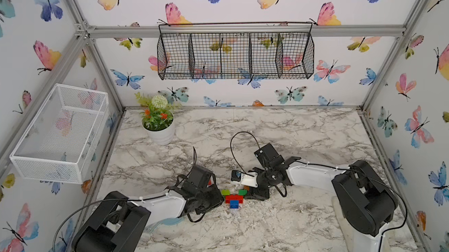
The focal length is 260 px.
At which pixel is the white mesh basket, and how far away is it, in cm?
(64, 134), 88.4 cm
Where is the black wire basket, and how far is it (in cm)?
(239, 49), 99.0 cm
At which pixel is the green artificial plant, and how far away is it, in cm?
(157, 114), 98.8 cm
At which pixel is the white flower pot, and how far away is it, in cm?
(161, 136), 104.6 cm
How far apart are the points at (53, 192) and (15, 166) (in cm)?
25.5
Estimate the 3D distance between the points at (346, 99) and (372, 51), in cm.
28.4
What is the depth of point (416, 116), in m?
0.940
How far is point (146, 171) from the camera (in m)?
1.022
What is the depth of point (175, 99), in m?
1.242
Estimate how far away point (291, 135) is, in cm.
113.6
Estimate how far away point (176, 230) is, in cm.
86.9
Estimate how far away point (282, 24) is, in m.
0.958
